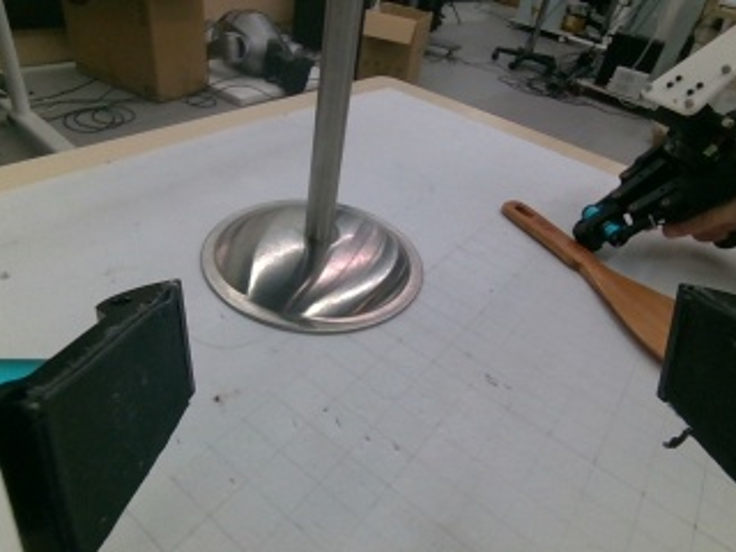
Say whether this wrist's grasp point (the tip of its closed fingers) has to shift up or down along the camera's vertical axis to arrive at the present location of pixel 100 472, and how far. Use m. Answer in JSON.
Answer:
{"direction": "down", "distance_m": 0.018}

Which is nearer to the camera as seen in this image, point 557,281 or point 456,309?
point 456,309

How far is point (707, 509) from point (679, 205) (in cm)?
22.1

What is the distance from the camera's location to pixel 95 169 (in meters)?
0.398

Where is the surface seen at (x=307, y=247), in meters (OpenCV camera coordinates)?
(-0.042, -0.020, 0.344)

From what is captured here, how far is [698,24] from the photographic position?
3317 millimetres

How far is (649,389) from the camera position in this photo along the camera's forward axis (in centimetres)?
29.4

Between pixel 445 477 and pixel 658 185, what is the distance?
1.002ft

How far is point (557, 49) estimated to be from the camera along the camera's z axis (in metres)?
3.884

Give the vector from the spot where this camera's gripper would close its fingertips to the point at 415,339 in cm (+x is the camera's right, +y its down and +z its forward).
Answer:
(1.7, 3.0, 18.3)

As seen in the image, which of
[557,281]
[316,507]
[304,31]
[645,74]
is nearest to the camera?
[316,507]

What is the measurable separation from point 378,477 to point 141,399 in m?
0.166

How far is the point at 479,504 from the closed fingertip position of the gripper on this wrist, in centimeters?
14.5

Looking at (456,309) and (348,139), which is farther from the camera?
(348,139)

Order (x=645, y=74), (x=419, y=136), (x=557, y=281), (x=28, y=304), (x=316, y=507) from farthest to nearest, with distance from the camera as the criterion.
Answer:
(x=645, y=74), (x=419, y=136), (x=557, y=281), (x=28, y=304), (x=316, y=507)

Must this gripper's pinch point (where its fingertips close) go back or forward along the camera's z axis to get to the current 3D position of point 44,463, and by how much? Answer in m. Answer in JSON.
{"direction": "back", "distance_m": 0.057}

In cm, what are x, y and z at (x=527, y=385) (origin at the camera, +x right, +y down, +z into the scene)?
(9.1, 6.2, 28.2)

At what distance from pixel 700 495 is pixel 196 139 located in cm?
46.2

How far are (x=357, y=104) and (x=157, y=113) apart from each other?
1.722 m

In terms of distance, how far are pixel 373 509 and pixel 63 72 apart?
2.658 m

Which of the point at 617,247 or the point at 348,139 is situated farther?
the point at 348,139

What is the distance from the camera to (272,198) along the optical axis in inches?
15.93

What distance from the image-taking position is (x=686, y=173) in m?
0.368

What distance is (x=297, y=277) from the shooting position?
0.319m

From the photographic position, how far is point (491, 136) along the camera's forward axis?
1.982 ft

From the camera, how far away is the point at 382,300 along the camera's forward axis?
31.6 cm

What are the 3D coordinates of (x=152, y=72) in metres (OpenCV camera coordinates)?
(-0.888, -0.842, 2.064)
